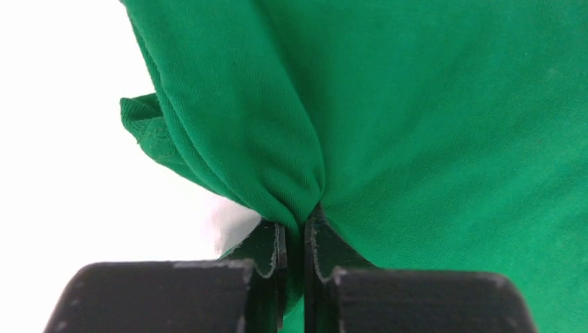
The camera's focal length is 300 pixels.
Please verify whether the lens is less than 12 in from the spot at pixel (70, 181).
yep

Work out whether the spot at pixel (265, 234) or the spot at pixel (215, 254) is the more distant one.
spot at pixel (215, 254)

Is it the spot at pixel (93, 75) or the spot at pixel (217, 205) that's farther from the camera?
spot at pixel (217, 205)

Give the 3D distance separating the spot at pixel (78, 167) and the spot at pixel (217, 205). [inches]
2.7

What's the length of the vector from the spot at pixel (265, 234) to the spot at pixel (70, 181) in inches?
4.6

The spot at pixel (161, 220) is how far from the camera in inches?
6.2

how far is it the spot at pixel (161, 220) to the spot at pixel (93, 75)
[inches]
3.0

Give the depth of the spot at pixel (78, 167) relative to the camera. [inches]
5.7

